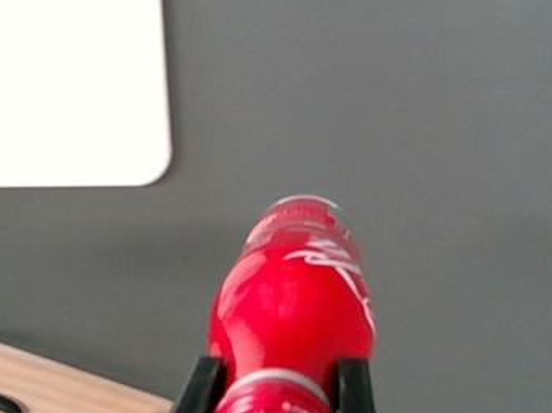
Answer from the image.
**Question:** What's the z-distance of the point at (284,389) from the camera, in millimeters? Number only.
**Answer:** 125

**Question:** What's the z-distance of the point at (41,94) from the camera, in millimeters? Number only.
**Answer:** 565

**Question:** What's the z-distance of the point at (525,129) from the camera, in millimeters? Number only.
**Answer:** 536

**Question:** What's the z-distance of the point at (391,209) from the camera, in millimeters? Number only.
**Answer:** 565

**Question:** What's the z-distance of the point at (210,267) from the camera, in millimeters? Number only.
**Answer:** 593

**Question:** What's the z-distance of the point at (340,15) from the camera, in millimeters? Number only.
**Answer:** 526

